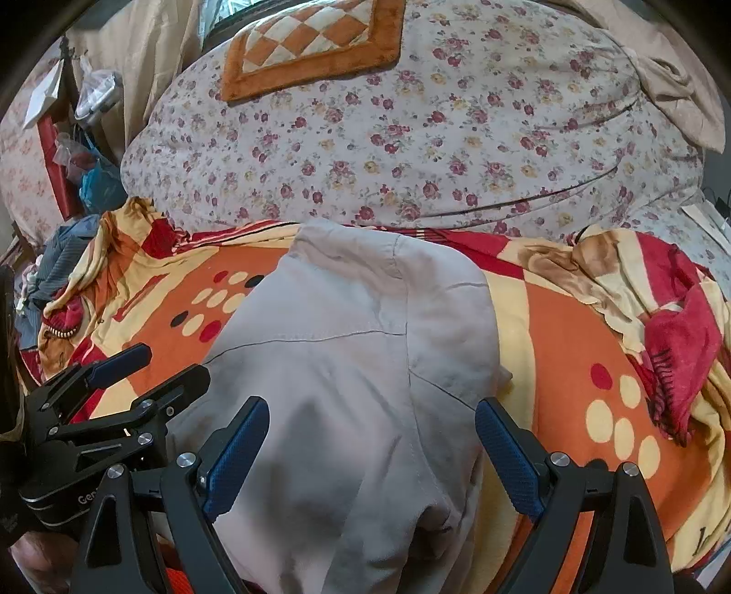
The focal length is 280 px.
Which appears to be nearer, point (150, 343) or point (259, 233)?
point (150, 343)

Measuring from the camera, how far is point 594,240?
1.019 feet

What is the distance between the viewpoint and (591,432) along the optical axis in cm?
15.5

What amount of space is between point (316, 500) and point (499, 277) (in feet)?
1.007

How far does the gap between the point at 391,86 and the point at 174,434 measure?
0.544 meters

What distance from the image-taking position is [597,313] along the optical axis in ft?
0.816

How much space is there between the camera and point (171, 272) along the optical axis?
441 mm

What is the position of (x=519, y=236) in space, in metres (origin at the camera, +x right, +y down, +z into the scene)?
(0.242, -0.137, 0.387)

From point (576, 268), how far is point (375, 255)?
32.6 centimetres

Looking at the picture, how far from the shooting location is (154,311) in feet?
1.135

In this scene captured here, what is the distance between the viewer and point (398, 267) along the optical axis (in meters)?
0.187

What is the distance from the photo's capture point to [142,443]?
0.239 ft

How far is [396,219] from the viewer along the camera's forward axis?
0.424 meters

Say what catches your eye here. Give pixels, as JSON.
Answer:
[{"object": "blanket", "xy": [675, 329]}]

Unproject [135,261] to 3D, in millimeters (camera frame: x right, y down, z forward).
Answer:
(-526, -139, 469)

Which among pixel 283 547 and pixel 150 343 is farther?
pixel 150 343

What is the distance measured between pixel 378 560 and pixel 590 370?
0.783 feet

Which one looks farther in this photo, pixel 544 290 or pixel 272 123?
pixel 272 123
